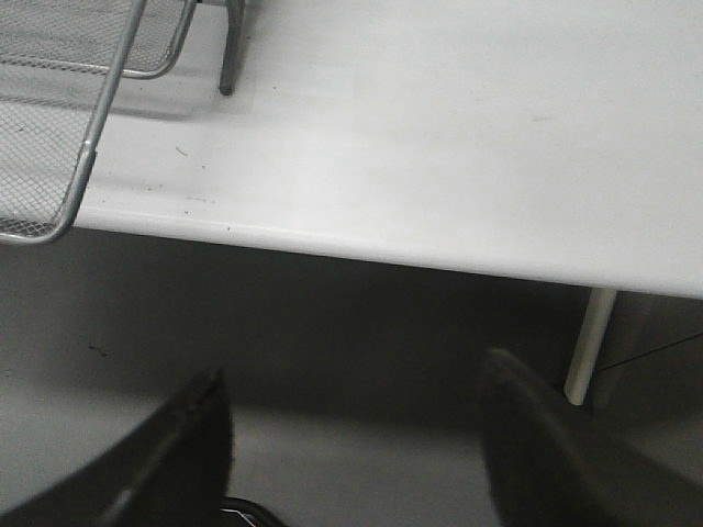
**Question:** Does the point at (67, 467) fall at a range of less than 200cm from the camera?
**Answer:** Yes.

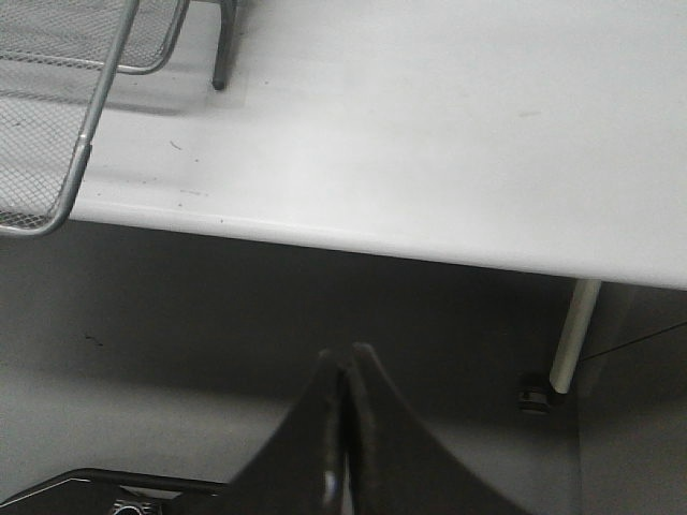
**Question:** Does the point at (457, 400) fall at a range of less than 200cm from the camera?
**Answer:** Yes.

